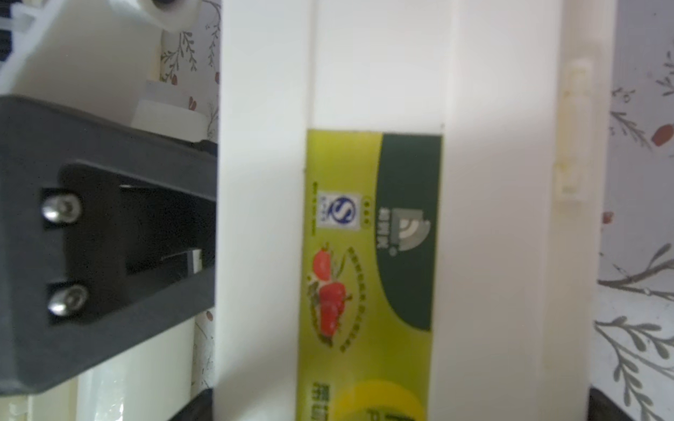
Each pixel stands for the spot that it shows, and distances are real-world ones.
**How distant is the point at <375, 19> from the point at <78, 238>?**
~8.4 cm.

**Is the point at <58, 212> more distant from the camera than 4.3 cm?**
Yes.

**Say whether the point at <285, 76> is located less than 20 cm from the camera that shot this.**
Yes.

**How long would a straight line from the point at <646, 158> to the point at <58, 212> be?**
~18.7 cm.

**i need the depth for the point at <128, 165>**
~9.6 cm.

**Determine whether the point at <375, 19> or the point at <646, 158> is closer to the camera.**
The point at <375, 19>.

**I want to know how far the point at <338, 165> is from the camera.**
~8.3 cm.

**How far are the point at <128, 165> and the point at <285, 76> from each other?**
~4.3 cm.

